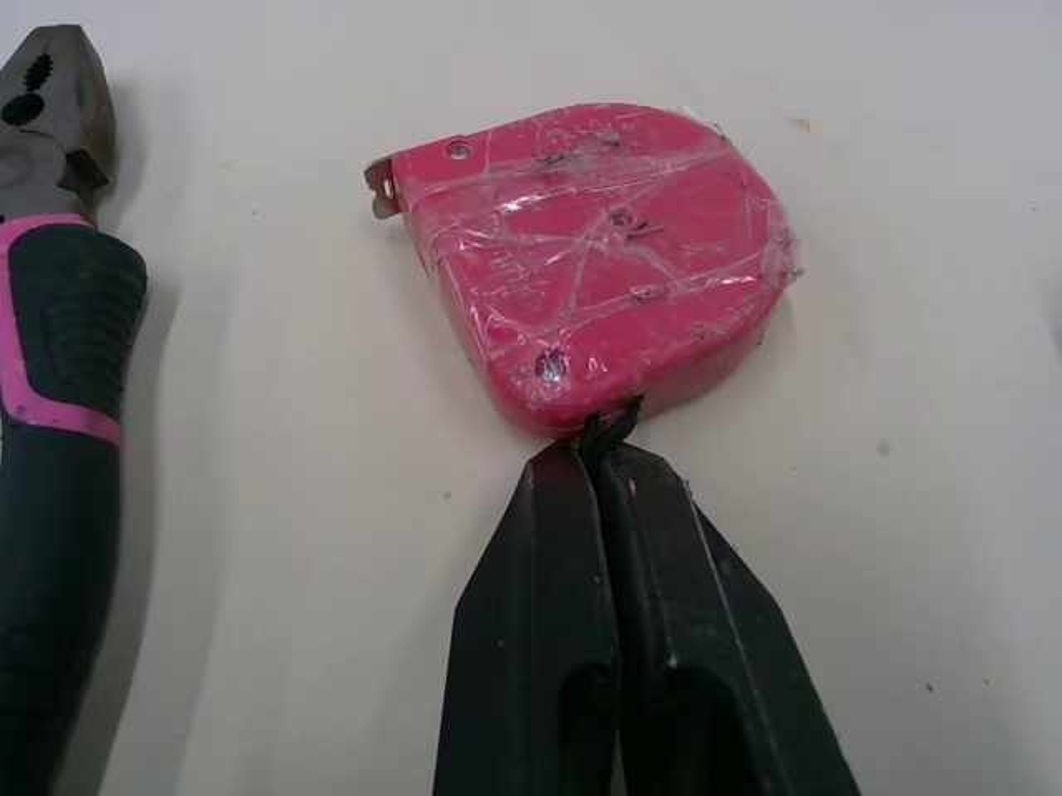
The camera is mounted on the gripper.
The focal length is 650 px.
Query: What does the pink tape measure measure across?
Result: The pink tape measure: about 0.056 metres.
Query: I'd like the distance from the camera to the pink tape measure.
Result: I'd say 0.098 metres.
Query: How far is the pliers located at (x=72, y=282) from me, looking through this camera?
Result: It's 0.101 metres away.
